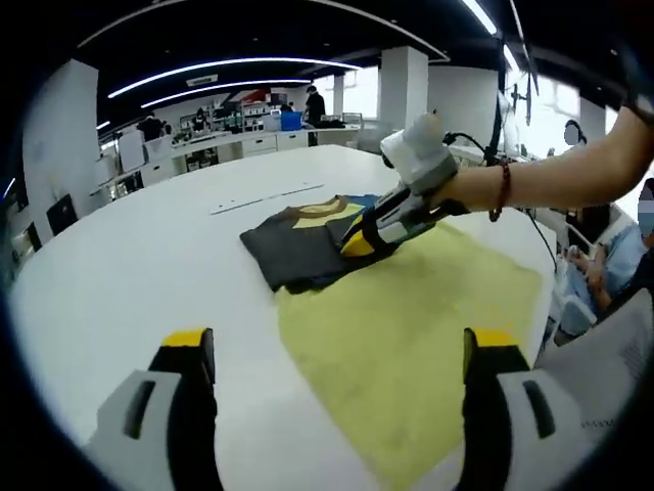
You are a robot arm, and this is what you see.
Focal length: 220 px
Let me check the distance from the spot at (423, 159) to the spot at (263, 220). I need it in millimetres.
around 300 mm
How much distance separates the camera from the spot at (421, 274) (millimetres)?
around 267 mm
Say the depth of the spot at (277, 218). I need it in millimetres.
around 379 mm
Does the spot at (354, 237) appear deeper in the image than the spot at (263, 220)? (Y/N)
N
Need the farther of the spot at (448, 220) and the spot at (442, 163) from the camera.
the spot at (448, 220)
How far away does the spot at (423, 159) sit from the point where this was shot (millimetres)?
around 197 mm
